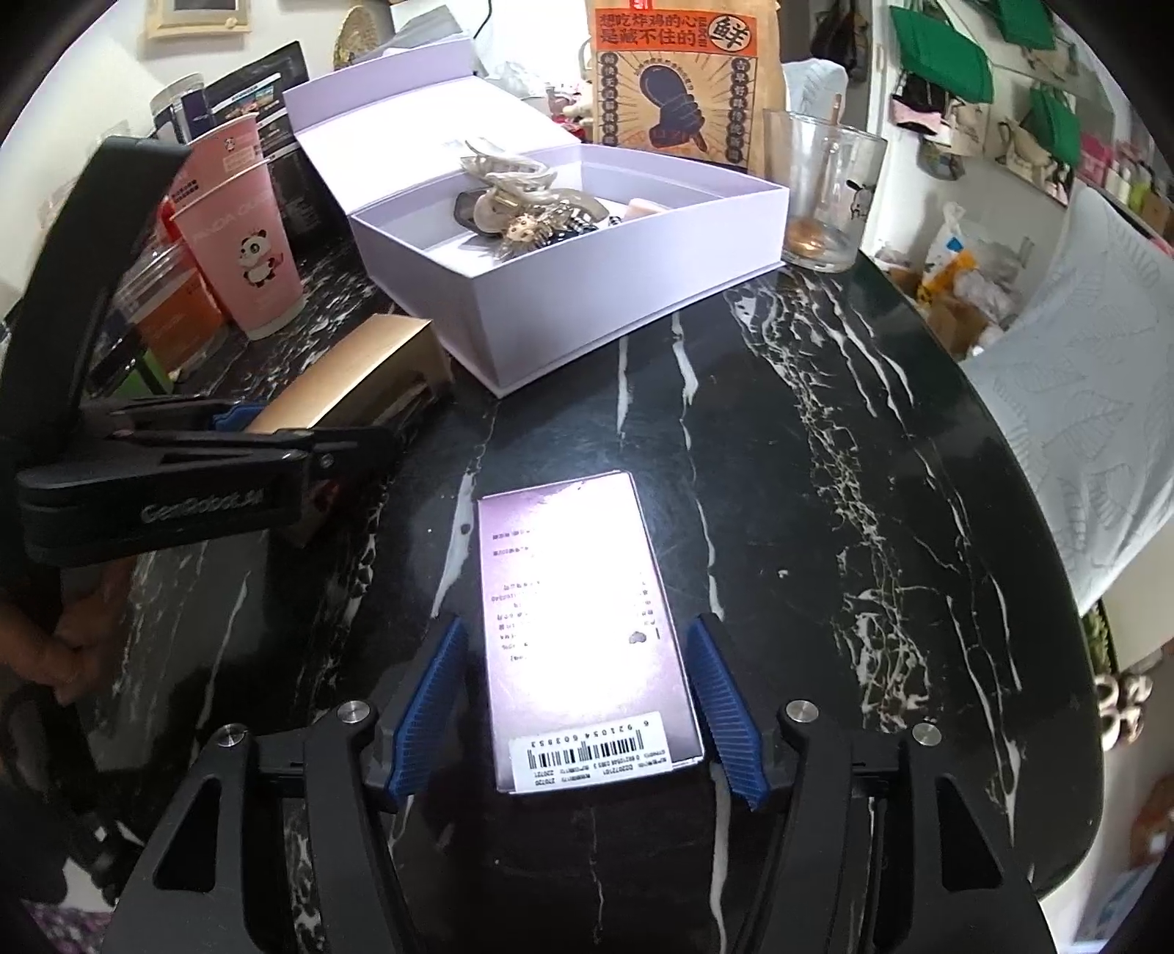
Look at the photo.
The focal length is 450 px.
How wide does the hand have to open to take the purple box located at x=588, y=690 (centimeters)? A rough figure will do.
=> about 5 cm
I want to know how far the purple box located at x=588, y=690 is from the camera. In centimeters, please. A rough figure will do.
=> about 10 cm
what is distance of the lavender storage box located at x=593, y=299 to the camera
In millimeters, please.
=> about 189 mm
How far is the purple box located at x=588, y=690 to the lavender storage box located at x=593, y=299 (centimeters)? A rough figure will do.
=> about 16 cm
